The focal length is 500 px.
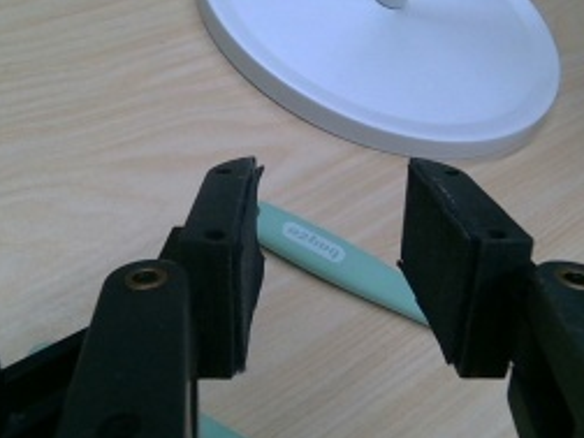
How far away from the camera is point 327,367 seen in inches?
6.57

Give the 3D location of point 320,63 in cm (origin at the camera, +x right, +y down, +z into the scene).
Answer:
(1.3, -7.2, 23.0)

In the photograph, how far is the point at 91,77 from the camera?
0.678 feet

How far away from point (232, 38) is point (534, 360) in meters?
0.192

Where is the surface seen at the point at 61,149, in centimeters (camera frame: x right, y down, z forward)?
(-8.5, -2.6, 18.5)

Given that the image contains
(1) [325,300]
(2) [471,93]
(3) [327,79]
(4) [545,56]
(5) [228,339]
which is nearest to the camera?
(5) [228,339]

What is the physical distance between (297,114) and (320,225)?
57 mm

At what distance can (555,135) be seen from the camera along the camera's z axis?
0.867ft

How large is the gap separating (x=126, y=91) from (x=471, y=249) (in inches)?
6.76

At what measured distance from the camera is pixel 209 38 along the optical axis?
237 millimetres

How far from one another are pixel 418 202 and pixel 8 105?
166 mm

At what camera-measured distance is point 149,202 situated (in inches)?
7.19

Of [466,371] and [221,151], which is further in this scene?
[221,151]

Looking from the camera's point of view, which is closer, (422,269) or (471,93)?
(422,269)

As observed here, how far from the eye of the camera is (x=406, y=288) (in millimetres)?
182

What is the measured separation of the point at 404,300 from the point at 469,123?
102 millimetres

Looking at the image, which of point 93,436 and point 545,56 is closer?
point 93,436

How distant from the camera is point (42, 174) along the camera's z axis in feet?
0.585

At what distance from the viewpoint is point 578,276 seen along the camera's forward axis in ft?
0.243

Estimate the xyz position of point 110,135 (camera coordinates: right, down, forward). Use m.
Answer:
(-0.071, -0.032, 0.194)

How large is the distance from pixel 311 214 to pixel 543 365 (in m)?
0.130

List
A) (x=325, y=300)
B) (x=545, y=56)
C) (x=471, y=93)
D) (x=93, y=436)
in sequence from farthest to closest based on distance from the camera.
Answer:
(x=545, y=56) → (x=471, y=93) → (x=325, y=300) → (x=93, y=436)

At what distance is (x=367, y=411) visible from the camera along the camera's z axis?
163mm
